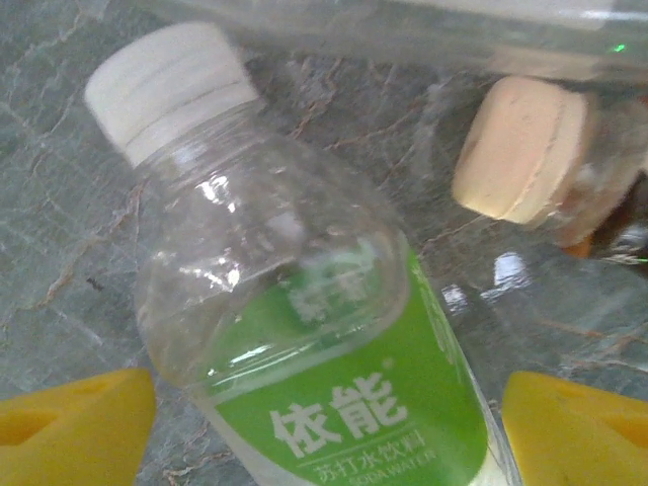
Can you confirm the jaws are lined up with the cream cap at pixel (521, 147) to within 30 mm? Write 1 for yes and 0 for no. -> 0
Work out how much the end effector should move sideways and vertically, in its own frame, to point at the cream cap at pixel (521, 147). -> right: 39 mm; up: 54 mm
